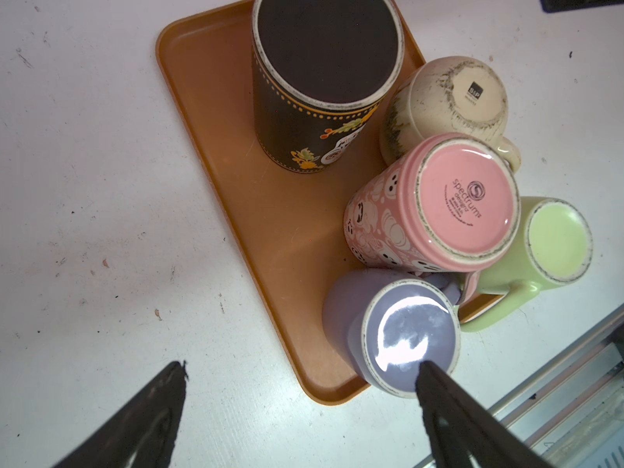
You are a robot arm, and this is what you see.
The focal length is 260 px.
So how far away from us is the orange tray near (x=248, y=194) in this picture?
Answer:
~257 mm
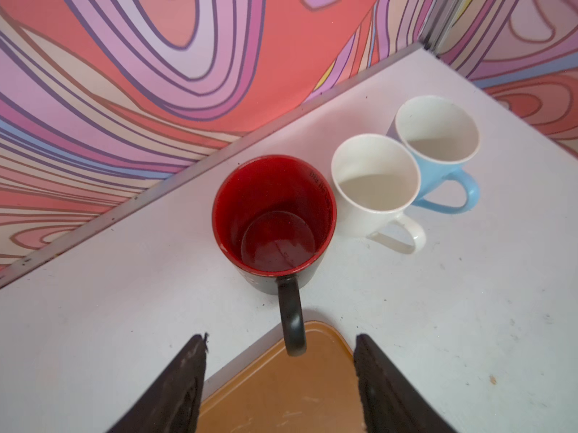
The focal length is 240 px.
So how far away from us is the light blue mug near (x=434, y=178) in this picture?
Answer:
~251 mm
